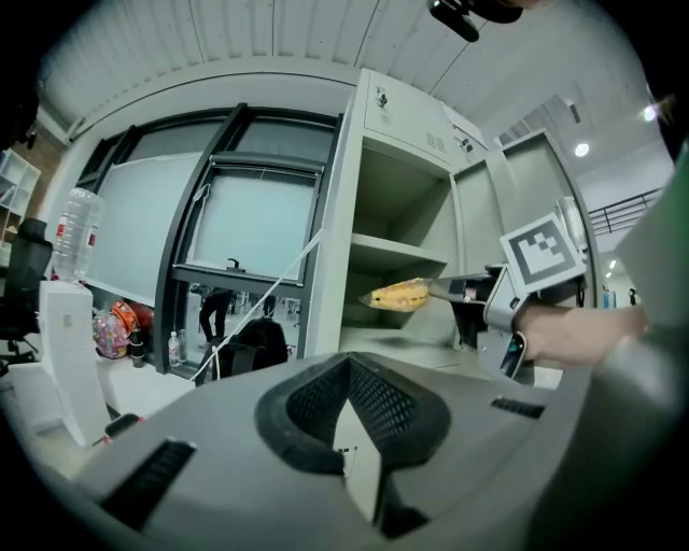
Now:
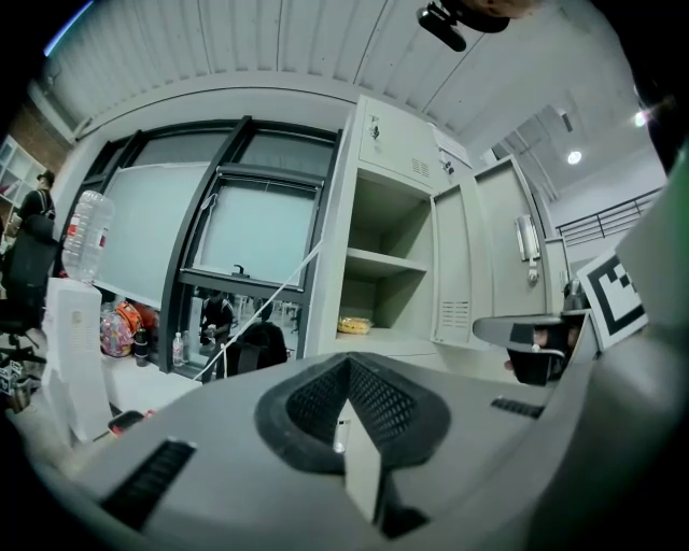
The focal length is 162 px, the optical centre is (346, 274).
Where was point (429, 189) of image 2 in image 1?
[447, 166]
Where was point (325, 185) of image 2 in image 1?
[326, 171]
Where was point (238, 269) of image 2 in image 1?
[233, 263]
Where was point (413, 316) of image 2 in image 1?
[430, 315]
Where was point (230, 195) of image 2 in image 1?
[224, 184]
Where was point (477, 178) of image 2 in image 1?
[506, 152]
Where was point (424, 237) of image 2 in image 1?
[442, 222]
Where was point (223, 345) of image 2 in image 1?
[214, 348]
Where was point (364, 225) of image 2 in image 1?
[369, 211]
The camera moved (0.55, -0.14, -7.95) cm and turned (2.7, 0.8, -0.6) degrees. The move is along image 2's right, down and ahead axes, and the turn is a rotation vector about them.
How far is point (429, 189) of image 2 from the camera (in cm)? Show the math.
Same point in image 1: (447, 166)
Lens distortion: too large to triangulate
Depth ~ 42.8 cm
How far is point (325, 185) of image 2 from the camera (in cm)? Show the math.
Same point in image 1: (326, 171)
Lens distortion: too large to triangulate
Depth ~ 111.6 cm
